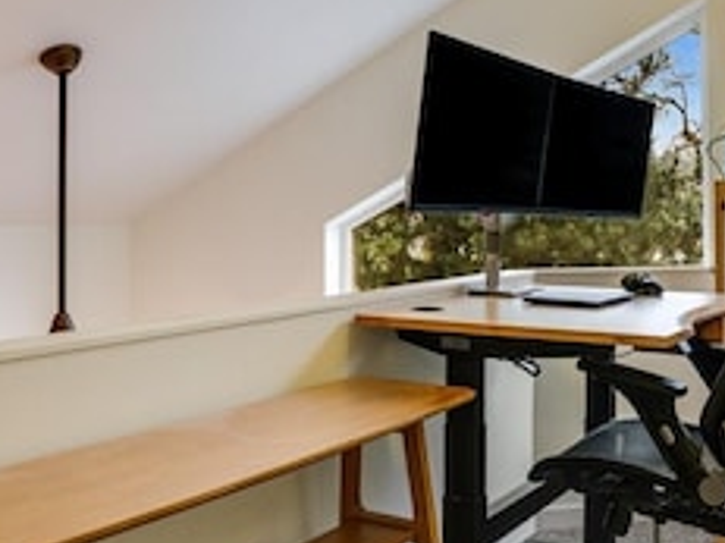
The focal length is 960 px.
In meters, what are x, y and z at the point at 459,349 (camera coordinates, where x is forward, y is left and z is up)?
(2.17, -0.23, -0.17)

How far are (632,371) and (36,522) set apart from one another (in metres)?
1.23

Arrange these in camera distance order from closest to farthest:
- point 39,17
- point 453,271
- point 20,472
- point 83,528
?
point 83,528
point 20,472
point 39,17
point 453,271

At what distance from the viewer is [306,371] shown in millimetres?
2182

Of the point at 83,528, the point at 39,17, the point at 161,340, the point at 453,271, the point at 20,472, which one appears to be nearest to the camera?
the point at 83,528

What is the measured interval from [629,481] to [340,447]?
28.8 inches

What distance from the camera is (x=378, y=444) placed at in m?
2.39

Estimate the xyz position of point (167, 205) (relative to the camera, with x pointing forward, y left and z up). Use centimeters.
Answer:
(475, 94, 34)

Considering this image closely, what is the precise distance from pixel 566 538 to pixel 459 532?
1.12 meters

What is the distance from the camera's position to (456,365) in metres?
2.21

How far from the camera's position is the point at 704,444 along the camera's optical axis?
1.95 meters

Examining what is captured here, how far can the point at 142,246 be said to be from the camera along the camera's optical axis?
4.84m

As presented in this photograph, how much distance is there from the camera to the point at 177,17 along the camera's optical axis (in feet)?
10.6

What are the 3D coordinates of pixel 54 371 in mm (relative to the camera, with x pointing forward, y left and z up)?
(1644, 506, -162)

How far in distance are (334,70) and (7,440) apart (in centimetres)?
284

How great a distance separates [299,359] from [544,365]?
58.2 inches

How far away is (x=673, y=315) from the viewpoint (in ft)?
7.44

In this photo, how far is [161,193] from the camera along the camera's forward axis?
4643 mm

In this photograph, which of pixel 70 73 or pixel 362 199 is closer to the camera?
pixel 70 73

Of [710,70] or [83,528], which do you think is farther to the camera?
[710,70]

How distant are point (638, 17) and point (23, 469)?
2.91 metres

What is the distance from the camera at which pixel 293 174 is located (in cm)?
441

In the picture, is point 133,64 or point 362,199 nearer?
point 133,64
